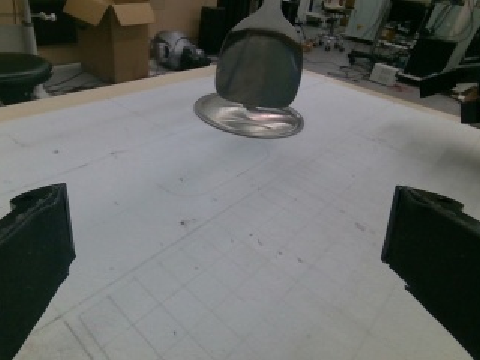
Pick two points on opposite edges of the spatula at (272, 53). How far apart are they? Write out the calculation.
Physical span ≈ 7.5 cm
Edges: (222, 50), (302, 56)
Apparent span = √((302 − 222)² + (56 − 50)²) = 80 px
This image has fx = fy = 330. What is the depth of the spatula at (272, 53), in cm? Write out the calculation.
Distance = focal length × physical span / apparent span = 330 × 7.5 / 80 = 30.9 cm
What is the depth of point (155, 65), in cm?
249.5
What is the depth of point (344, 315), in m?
0.20
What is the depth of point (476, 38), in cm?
303.6
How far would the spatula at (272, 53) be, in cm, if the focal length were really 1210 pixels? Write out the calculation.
Distance = focal length × physical span / apparent span = 1210 × 7.5 / 80 = 113.4 cm
